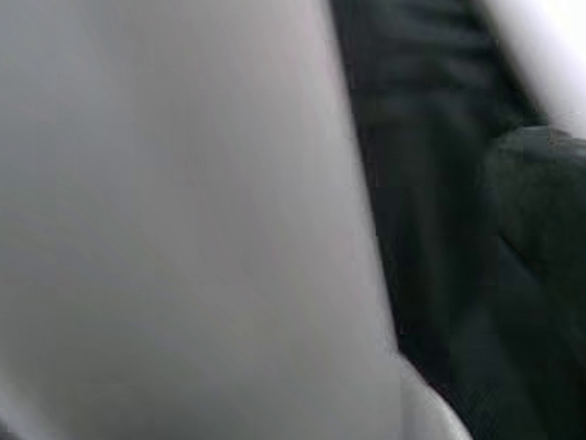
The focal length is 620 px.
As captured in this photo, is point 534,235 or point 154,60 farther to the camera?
point 534,235

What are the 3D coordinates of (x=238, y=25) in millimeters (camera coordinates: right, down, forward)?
(-6, -20, 61)

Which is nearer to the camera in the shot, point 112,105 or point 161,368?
point 112,105

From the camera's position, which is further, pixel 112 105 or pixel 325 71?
pixel 325 71

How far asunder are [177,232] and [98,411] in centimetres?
3.6

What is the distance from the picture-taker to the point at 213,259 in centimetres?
7.5

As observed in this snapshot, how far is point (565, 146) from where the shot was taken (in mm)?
89

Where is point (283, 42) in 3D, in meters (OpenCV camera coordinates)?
(-0.001, -0.018, 0.062)

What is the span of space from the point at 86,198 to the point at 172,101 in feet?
0.04

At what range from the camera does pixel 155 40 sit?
6.0 cm

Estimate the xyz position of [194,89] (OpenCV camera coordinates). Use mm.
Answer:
(-10, -14, 63)

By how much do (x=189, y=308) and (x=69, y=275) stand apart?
2.1cm

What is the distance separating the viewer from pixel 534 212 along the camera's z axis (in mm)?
84

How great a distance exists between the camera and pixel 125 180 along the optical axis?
61 mm

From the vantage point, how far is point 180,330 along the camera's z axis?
80 millimetres

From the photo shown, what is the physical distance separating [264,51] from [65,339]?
0.123 ft

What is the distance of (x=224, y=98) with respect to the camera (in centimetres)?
6.5

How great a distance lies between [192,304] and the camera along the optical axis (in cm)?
7.9

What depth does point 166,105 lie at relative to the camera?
63 millimetres
